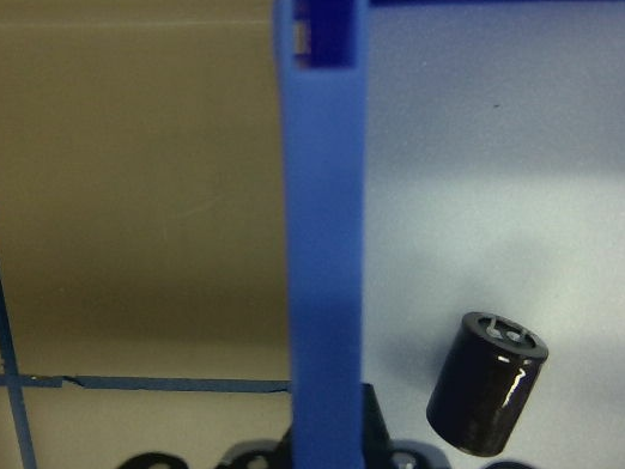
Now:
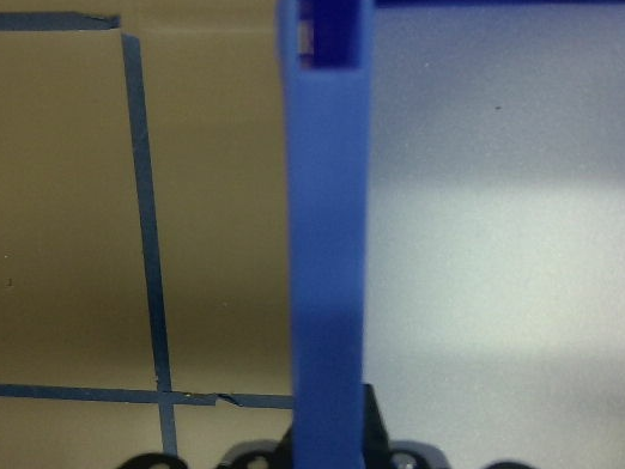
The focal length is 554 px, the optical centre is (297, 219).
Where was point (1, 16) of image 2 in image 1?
out of view
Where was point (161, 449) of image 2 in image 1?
[13, 430]
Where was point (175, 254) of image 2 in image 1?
[9, 241]
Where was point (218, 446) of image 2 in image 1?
[68, 427]
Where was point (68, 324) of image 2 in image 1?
out of view
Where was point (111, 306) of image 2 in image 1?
out of view
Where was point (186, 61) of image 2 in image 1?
[1, 55]
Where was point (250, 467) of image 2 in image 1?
on the gripper
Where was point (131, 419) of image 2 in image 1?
out of view
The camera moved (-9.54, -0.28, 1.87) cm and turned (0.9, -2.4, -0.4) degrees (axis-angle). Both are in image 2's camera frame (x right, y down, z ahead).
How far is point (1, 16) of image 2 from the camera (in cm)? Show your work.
In image 1: out of view, so can't triangulate
Estimated depth ≈ 31.3 cm
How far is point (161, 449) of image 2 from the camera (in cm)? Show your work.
In image 1: (13, 430)
Lens distortion: small
Without the rotation = (13, 430) rotated by (-0.9, 2.4, 0.4) degrees = (39, 434)
Disparity in x = 39 − 161 = -122 px
Pixels from centre = 39 − 297 = -258 px
Depth = (focal length × move right − pixels from centre × move ahead) ÷ disparity = (554 × (-9.54) − (-258) × 1.87) ÷ (-122) = (-5285.16 − (-482.46)) ÷ (-122) = -4802.7 ÷ (-122) = 39.4 cm
